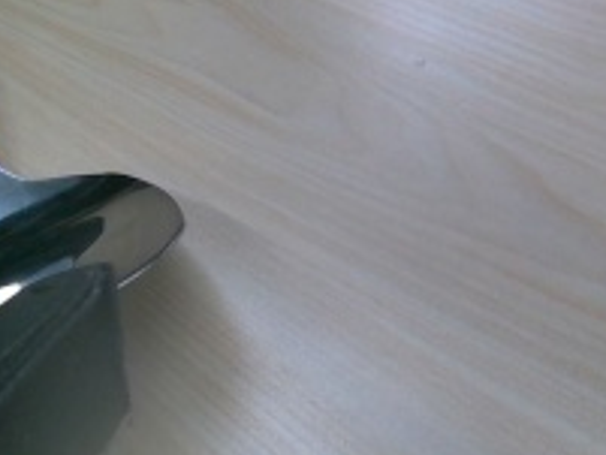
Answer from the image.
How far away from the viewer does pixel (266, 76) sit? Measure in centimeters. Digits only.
23.1

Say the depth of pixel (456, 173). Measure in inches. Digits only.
7.5

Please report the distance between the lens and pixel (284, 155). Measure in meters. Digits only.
0.205

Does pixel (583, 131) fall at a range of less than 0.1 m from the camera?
no

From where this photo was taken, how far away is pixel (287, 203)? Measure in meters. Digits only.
0.191

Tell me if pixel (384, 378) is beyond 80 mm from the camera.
yes

